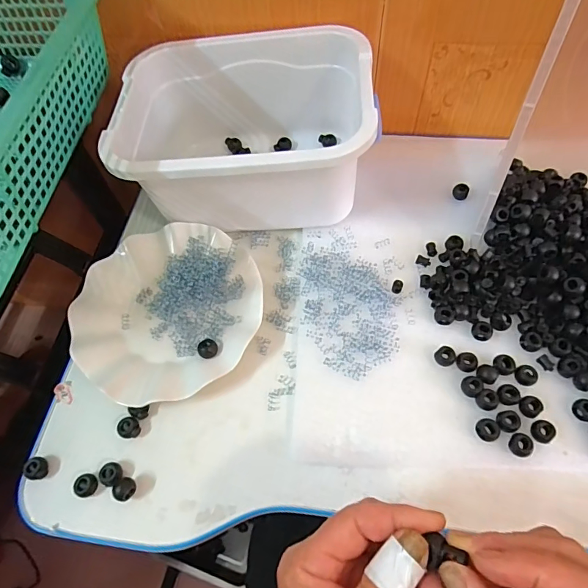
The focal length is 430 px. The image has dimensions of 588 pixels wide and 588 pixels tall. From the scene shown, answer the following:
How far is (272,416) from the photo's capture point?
0.38 metres

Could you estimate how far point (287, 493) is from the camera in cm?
34.4

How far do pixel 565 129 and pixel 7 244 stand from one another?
0.54 meters

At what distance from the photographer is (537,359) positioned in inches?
14.69

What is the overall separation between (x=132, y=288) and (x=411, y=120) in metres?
0.39

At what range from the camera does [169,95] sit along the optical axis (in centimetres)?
48.6

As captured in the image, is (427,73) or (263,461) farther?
(427,73)

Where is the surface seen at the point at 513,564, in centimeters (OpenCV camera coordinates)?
(9.9, 12.2, 19.2)

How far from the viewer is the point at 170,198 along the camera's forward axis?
431mm

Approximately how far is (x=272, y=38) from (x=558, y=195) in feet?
1.09

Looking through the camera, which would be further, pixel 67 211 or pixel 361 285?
pixel 67 211

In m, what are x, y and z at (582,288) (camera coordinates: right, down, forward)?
(0.251, -0.005, 0.370)

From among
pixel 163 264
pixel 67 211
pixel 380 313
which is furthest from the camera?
pixel 67 211

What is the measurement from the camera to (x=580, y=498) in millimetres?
328

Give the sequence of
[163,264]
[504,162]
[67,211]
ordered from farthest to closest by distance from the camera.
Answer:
[67,211]
[163,264]
[504,162]

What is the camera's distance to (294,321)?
0.42 meters

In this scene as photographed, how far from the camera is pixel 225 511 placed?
34.1 centimetres

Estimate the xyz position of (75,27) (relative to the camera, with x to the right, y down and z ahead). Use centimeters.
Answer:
(-19.0, -23.2, 37.1)

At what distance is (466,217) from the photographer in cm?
45.2

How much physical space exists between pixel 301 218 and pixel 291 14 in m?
0.21

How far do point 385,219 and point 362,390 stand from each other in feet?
0.64

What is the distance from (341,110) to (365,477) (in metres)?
0.39
